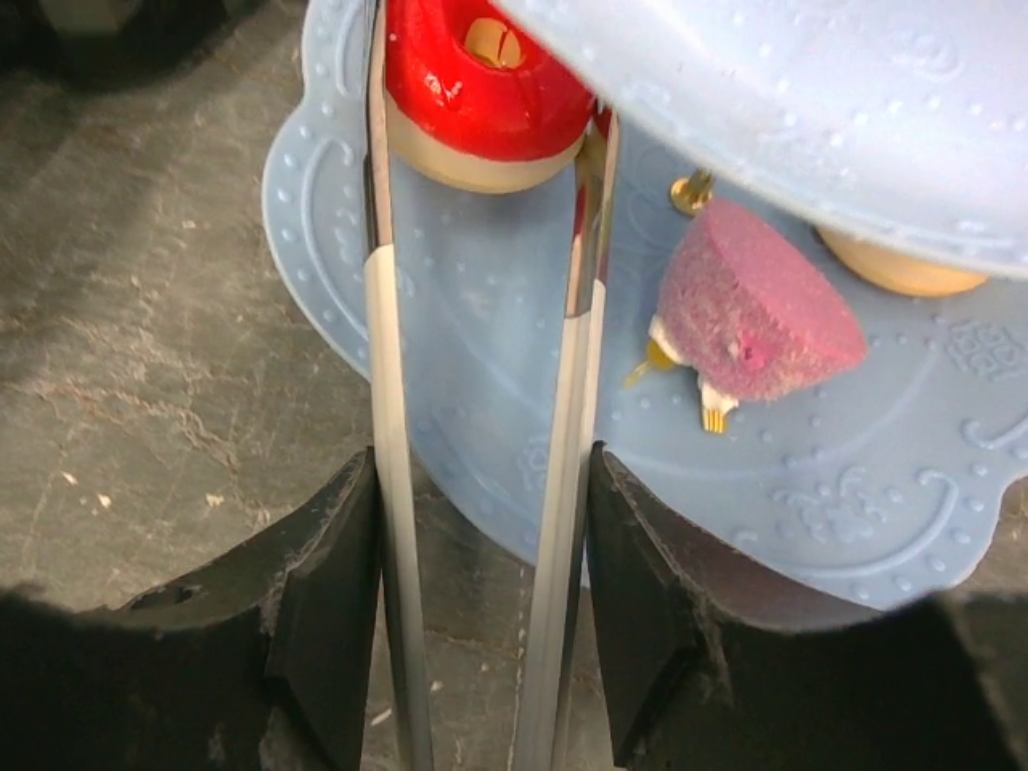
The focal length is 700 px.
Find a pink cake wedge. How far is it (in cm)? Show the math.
Location: (755, 325)
Opposite edges: (676, 249), (796, 389)
Apparent span = sqrt((796 - 676)**2 + (389 - 249)**2) = 184 px
Physical span ~ 4.6 cm
Depth = focal length * physical span / apparent span = 700 * 4.6 / 184 = 17.5 cm
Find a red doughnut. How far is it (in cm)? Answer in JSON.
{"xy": [490, 105], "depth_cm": 16.2}
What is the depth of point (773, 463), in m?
0.196
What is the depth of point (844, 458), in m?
0.200
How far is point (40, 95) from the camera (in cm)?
20.9
